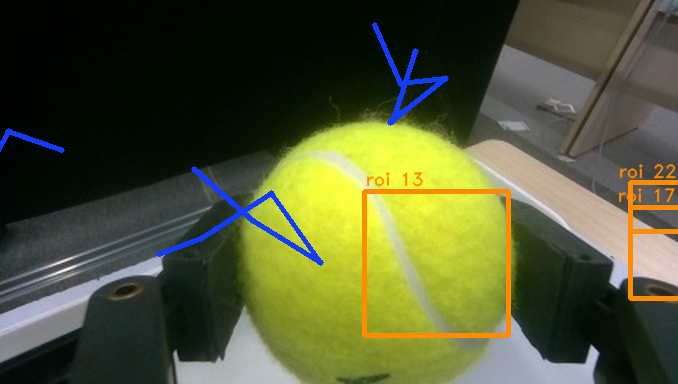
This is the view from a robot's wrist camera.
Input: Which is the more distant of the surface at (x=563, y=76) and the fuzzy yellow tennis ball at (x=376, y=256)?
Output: surface at (x=563, y=76)
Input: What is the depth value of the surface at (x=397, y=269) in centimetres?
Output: 6.3
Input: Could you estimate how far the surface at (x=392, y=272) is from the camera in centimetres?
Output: 6.3
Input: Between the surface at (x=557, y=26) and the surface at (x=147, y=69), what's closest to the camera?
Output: surface at (x=147, y=69)
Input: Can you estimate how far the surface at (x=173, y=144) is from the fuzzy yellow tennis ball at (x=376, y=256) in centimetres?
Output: 117.3
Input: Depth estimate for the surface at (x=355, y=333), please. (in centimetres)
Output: 6.5
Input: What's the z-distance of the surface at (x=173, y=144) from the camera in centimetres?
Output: 109.7
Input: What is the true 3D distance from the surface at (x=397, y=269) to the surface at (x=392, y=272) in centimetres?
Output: 0.1
